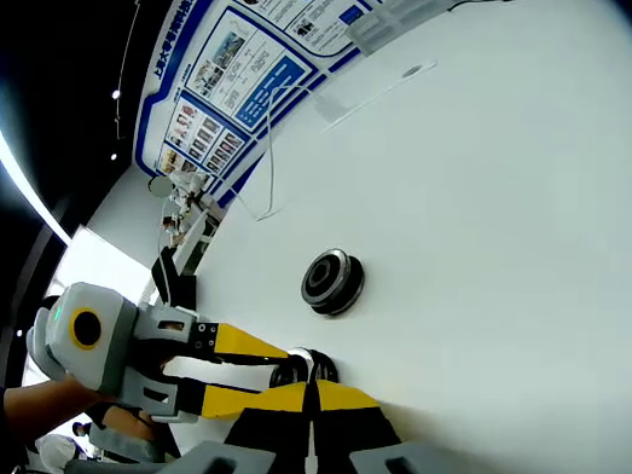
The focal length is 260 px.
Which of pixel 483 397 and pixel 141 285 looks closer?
pixel 483 397

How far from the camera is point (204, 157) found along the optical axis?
3.04 meters

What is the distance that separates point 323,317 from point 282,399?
0.09 m

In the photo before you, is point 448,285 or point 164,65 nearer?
point 448,285

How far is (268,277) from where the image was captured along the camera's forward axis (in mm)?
275

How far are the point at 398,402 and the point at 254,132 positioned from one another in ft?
9.39

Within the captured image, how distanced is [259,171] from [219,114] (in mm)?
2167

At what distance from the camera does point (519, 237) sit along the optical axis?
0.307ft

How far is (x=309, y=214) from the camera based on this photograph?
28.9 centimetres

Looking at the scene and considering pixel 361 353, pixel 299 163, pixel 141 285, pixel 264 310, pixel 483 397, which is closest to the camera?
pixel 483 397

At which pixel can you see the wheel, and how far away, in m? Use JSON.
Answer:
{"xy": [303, 365], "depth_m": 0.125}

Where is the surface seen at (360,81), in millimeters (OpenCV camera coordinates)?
(110, -385, 542)

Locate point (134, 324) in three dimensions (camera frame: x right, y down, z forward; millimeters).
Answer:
(-137, 62, 149)

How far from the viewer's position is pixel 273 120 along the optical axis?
240.5 centimetres

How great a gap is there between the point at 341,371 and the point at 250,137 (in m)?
2.88

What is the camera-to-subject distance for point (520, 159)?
112mm

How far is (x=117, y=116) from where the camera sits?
2.39 metres

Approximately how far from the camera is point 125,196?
339.3cm
